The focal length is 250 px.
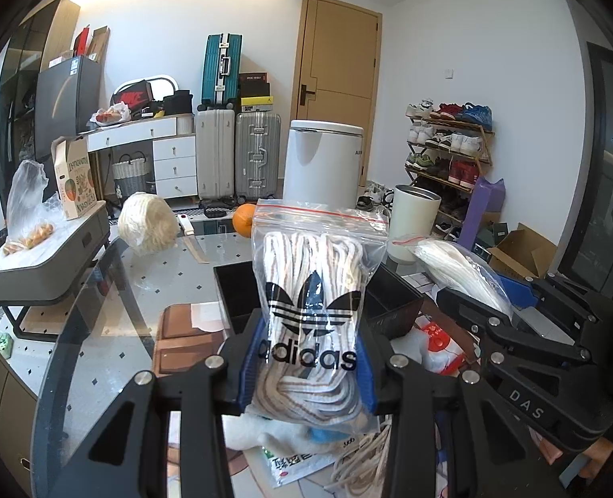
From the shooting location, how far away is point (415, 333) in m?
0.218

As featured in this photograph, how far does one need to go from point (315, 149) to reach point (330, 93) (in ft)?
7.436

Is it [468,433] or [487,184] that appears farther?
[487,184]

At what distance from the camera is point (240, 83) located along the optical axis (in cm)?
157.8

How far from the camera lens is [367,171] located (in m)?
2.683

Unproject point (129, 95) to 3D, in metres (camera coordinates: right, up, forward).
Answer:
(-1.477, 1.290, 1.344)

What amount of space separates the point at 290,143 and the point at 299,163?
41 mm

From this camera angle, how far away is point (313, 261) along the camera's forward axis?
0.390 ft

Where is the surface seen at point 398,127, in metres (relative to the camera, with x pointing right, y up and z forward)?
(0.903, 1.201, 2.083)

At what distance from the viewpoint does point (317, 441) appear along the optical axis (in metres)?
0.130

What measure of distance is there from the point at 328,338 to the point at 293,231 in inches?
2.39

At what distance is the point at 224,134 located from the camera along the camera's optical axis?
161.8cm

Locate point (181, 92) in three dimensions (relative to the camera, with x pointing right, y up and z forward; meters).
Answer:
(-0.944, 1.184, 1.399)

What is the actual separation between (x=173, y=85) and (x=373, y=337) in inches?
93.11

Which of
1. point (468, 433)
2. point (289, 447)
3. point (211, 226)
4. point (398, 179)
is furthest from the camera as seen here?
point (398, 179)

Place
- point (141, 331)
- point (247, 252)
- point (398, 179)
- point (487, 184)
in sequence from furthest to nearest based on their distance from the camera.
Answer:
point (398, 179), point (487, 184), point (247, 252), point (141, 331)

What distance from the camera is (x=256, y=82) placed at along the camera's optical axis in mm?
1611

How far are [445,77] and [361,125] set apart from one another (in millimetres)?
1144

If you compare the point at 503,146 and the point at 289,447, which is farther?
the point at 503,146

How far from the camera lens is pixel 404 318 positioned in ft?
0.692

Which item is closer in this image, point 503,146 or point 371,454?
point 371,454

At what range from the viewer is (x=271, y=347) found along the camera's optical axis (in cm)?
9.5

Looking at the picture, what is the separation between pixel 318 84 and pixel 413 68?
94.8 cm
